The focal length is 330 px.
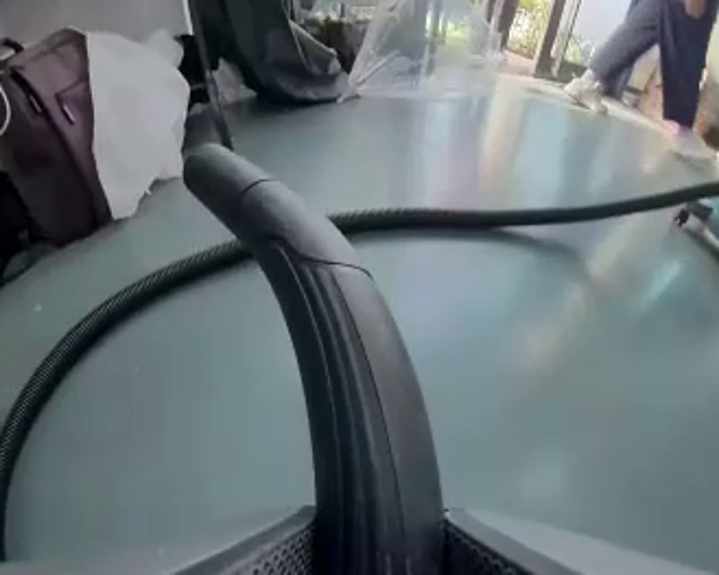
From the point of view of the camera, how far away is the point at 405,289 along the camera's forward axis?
49.3 cm

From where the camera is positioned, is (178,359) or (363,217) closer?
(178,359)

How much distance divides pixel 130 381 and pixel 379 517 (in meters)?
0.437

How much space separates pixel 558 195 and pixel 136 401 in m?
0.938

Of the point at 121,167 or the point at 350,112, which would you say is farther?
the point at 350,112

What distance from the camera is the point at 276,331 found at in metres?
0.435

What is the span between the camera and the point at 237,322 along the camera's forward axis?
0.445 m

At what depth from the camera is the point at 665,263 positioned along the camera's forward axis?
23.15 inches

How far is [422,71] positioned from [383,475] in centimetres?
145.5

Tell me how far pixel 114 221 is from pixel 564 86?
2355 millimetres

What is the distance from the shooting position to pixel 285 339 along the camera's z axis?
0.426 metres

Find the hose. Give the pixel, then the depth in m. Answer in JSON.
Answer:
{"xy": [95, 322], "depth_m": 0.413}

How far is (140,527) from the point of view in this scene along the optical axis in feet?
0.833

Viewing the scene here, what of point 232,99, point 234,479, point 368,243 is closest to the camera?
point 234,479

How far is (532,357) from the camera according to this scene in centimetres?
41.0

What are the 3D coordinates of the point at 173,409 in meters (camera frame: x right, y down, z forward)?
(-0.228, 0.139, 0.352)

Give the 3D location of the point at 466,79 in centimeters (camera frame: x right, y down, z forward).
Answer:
(44.0, -91.6, 131.3)

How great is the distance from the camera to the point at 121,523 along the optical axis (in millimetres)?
254
